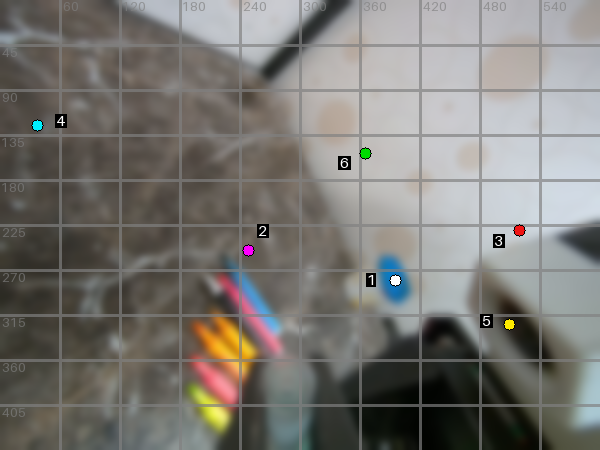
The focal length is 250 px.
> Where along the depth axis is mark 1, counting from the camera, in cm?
48.5 cm.
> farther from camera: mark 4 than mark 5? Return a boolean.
True
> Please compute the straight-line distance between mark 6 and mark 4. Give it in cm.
60.3 cm.
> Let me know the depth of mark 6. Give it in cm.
65.5 cm.
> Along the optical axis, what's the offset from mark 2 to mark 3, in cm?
20.9 cm.
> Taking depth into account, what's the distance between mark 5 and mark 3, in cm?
64.0 cm.
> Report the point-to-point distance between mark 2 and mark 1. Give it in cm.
29.0 cm.
